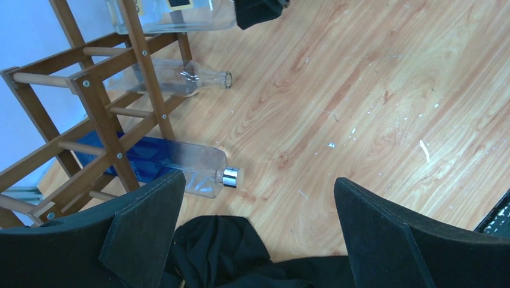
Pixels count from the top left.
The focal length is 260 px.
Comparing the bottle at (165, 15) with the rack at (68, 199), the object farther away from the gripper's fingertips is the bottle.
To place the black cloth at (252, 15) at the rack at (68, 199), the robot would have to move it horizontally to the left in the image.
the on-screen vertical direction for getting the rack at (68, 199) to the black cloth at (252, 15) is up
